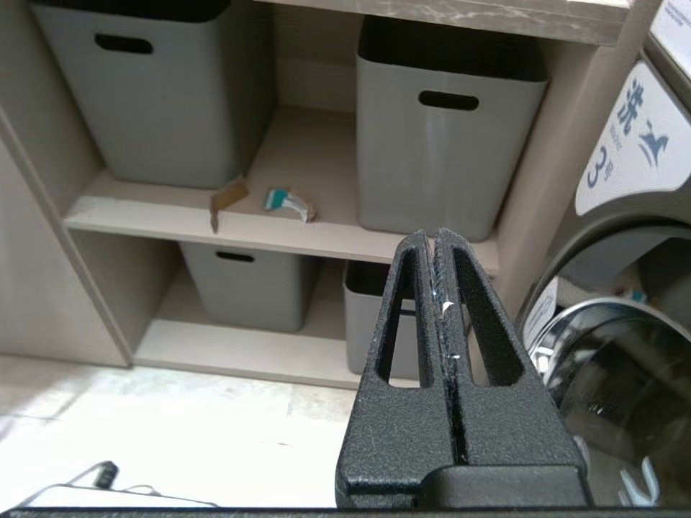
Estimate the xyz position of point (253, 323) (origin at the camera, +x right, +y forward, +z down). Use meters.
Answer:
(-0.209, 1.095, 0.147)

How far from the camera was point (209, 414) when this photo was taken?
0.997 m

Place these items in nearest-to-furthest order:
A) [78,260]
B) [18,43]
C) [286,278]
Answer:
[18,43], [78,260], [286,278]

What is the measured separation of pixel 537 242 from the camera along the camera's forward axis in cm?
59.5

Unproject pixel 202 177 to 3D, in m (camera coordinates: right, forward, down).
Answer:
(-0.240, 0.815, -0.138)

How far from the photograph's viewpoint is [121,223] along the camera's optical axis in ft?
2.562

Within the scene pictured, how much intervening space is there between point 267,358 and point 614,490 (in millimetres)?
814

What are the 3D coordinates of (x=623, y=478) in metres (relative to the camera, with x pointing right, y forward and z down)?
(0.210, 0.332, 0.167)

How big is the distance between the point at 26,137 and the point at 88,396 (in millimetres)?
571

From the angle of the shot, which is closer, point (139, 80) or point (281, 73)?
point (139, 80)

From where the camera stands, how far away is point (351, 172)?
88.4 cm

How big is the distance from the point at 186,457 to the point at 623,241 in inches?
35.07

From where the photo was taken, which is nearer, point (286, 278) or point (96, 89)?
point (96, 89)

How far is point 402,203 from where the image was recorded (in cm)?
72.2

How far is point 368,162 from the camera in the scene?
0.679 metres

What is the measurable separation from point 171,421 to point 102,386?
0.177 metres

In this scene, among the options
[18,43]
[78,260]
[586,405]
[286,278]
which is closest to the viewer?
[586,405]

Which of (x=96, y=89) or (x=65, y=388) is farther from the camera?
(x=65, y=388)

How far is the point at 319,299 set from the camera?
115.4 cm

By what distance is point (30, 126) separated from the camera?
2.270 ft

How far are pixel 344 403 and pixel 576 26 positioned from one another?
824 millimetres

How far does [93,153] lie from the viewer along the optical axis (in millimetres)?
830

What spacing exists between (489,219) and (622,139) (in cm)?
36.5
